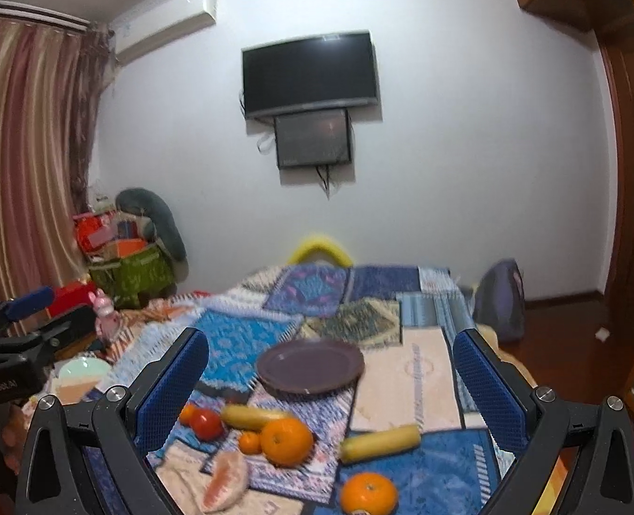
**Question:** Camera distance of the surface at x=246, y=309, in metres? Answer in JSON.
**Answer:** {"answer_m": 0.748}

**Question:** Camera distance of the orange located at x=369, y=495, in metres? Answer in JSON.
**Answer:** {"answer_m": 0.223}

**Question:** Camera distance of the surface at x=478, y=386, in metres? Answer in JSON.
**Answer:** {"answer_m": 0.088}

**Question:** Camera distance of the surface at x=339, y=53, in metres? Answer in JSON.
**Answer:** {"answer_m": 1.246}

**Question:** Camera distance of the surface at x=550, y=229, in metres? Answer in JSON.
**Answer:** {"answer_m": 1.367}

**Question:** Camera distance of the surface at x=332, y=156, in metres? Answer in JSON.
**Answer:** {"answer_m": 1.408}

